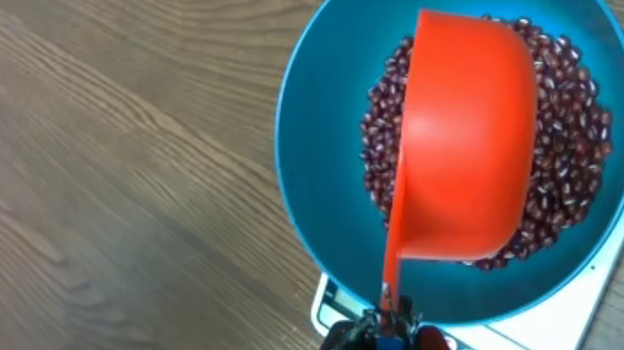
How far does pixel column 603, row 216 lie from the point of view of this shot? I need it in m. 0.22 meters
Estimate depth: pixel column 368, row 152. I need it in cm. 31 centimeters
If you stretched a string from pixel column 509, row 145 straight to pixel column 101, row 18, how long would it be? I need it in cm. 51 centimeters
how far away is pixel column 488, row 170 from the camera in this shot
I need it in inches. 5 inches
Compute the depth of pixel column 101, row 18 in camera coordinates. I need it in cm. 54 centimeters
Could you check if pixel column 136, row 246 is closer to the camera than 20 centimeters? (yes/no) no
